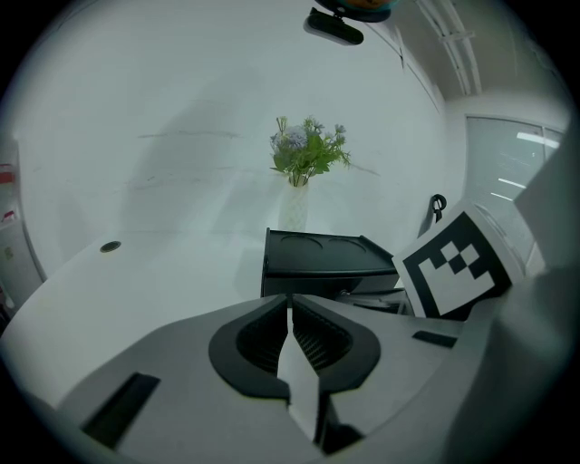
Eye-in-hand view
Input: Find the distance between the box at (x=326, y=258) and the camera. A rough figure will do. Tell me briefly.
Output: The box at (x=326, y=258) has a depth from the camera of 20 cm.
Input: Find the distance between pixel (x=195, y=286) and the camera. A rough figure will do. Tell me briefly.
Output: Pixel (x=195, y=286) has a depth from the camera of 21 cm.
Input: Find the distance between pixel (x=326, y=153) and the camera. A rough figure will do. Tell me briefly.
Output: Pixel (x=326, y=153) has a depth from the camera of 24 cm.
